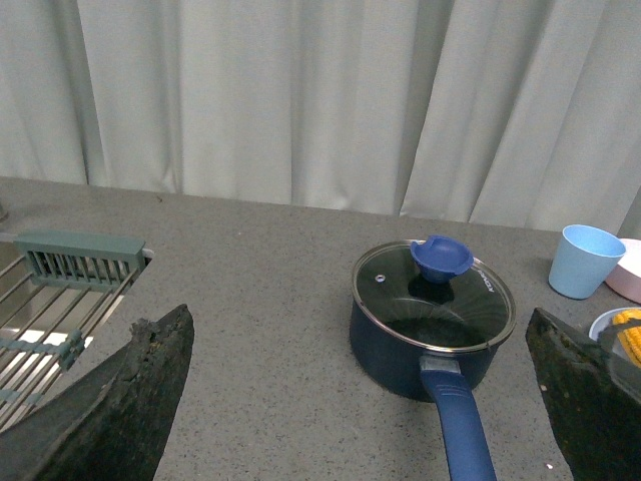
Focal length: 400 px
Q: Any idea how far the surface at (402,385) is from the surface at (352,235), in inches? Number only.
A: 12.3
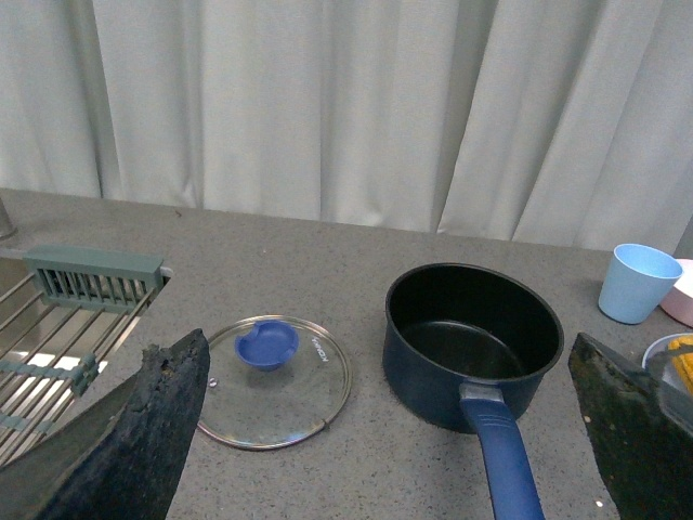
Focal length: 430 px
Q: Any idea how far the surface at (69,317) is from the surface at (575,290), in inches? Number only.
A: 28.6
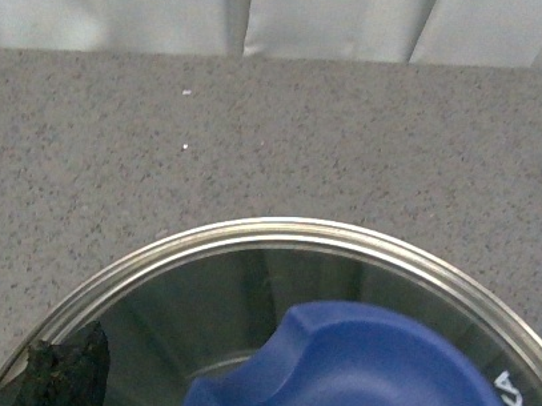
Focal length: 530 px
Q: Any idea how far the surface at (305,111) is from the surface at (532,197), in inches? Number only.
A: 6.0
